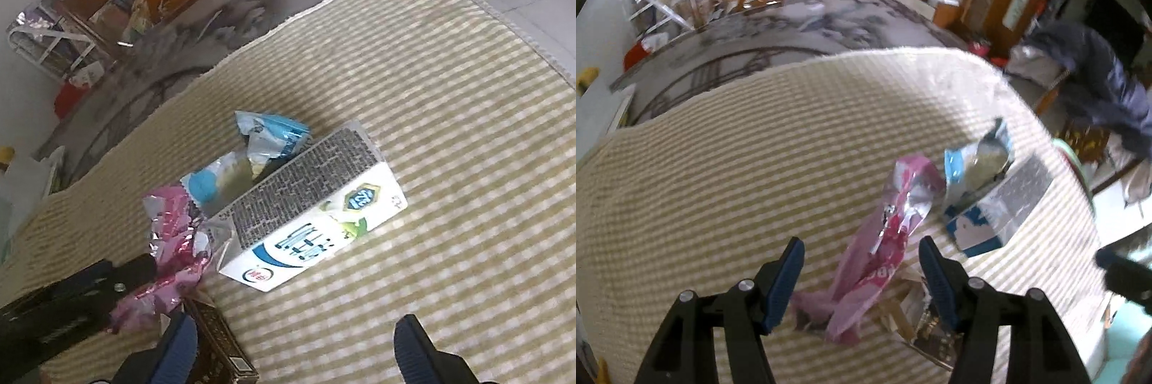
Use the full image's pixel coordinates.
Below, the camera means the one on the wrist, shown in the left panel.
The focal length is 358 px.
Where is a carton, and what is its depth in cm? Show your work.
Location: (311, 217)
Edge pixels: (219, 267), (384, 161)
Apparent size = sqrt((384 - 219)^2 + (267 - 161)^2) = 196 px
Physical size: about 10.7 cm
Distance = focal length * physical size / apparent size = 358 * 10.7 / 196 = 19.5 cm
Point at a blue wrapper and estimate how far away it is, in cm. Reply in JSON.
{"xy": [247, 159], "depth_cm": 21.9}
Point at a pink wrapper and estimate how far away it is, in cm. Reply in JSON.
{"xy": [172, 258], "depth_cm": 24.4}
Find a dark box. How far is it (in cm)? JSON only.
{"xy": [219, 374], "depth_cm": 21.1}
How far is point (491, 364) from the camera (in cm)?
15.5
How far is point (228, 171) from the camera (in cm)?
22.7
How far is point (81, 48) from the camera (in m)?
0.905
